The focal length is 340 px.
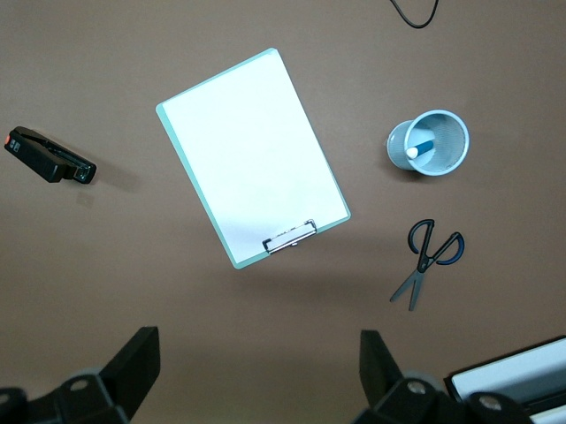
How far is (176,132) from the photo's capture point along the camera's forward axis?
57.3cm

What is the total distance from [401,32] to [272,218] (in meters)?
0.367

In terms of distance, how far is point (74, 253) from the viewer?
60.5 cm

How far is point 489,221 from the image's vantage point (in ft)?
1.894

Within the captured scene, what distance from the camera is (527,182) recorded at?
0.568 meters

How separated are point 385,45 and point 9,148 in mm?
619

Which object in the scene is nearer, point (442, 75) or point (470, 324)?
point (442, 75)

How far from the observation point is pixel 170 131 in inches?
22.57

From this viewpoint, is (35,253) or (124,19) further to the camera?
(35,253)

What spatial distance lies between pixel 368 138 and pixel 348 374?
0.420 meters

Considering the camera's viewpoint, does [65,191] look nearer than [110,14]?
No

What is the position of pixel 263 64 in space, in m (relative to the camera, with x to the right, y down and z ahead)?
(-0.036, -0.242, 0.556)

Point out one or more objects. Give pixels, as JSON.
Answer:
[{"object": "mesh cup", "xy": [447, 137]}, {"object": "blue marker", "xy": [419, 147]}]

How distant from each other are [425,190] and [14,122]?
27.89 inches

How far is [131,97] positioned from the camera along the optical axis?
569 mm

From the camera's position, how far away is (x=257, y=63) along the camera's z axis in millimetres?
556

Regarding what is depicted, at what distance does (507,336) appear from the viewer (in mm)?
601

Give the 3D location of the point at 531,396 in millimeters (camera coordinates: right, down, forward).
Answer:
(426, 316, 587)
